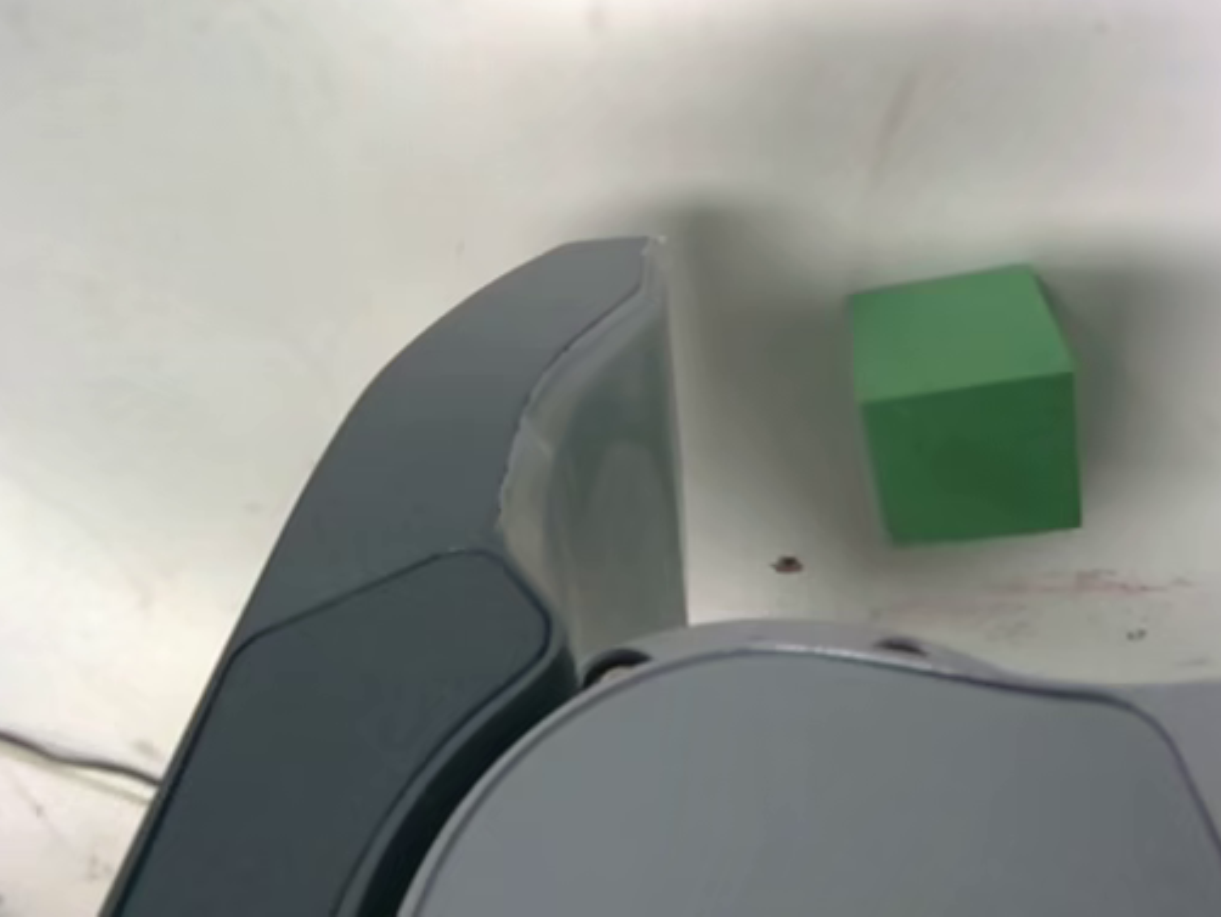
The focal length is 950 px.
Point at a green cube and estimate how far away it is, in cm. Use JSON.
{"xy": [964, 370], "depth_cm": 17.5}
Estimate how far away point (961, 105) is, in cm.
18.1
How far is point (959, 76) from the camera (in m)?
0.178
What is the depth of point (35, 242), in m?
0.224
